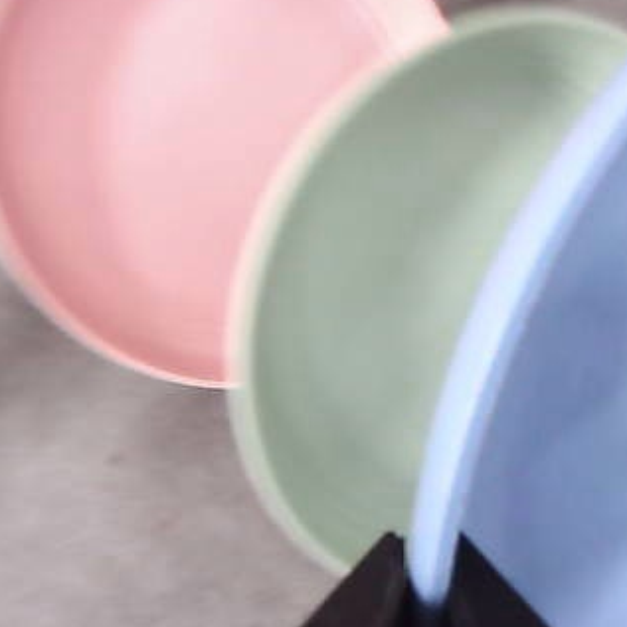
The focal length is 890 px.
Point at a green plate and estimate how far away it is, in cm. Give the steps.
Position in the image: (396, 202)
Edges: (269, 511), (505, 8)
Apparent size = sqrt((505 - 269)**2 + (511 - 8)**2) = 556 px
Actual size ~ 16.0 cm
Depth = focal length * actual size / apparent size = 890 * 16.0 / 556 = 25.6 cm
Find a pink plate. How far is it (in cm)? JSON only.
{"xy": [173, 24], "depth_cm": 36.6}
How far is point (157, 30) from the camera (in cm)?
36.6
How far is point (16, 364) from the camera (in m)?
0.461
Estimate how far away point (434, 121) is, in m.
0.267
